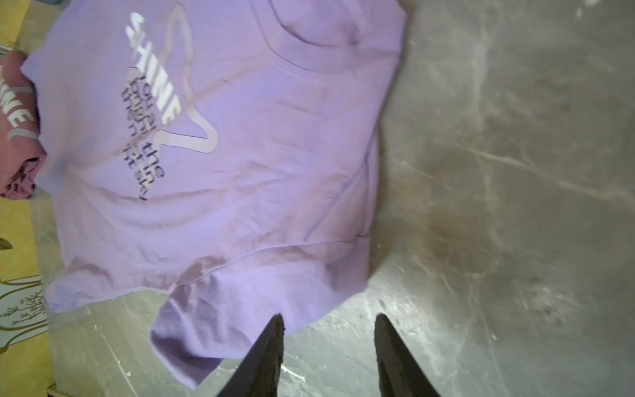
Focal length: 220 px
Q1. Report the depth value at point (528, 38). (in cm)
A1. It's 10.4 centimeters away.

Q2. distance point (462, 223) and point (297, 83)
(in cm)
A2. 12.7 centimeters

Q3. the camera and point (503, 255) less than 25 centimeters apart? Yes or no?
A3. Yes

